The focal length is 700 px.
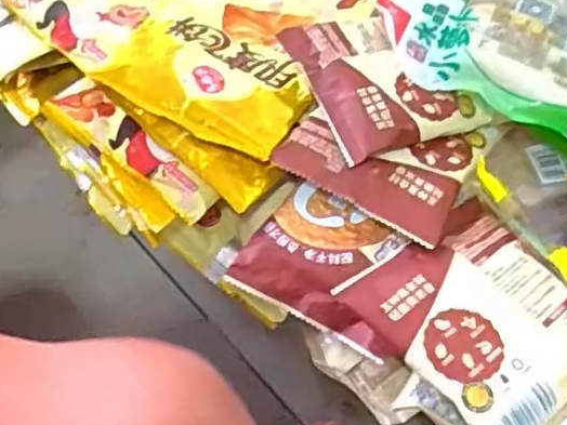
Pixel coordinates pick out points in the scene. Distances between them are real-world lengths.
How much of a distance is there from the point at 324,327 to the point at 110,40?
19.4cm

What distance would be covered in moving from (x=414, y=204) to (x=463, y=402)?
9.4 cm

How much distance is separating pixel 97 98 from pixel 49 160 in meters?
0.70

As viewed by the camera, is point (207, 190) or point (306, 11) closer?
point (207, 190)

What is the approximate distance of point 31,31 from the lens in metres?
0.39

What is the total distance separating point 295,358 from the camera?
0.80 metres

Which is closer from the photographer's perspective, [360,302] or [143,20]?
[360,302]

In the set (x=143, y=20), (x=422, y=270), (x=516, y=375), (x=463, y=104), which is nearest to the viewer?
(x=516, y=375)

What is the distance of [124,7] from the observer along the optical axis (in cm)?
39.6

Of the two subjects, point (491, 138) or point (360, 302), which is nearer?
point (360, 302)

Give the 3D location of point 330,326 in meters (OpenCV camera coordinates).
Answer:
(0.022, 0.054, 0.329)

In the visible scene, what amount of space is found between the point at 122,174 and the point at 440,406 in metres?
0.19

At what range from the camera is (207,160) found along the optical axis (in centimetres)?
35.0

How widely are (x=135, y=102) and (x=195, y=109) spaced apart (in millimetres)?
32

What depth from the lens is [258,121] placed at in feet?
1.15

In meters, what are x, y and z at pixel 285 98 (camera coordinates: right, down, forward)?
(0.001, -0.060, 0.366)

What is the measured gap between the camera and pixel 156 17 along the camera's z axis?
389mm

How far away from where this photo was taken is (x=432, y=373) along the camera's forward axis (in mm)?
285

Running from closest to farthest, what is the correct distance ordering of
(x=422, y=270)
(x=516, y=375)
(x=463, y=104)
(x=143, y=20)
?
1. (x=516, y=375)
2. (x=422, y=270)
3. (x=463, y=104)
4. (x=143, y=20)

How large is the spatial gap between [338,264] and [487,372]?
0.276ft

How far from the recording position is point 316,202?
34.6 centimetres

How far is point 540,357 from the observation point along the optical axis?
288mm

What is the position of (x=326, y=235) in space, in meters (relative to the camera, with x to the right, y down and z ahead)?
(0.021, 0.011, 0.338)
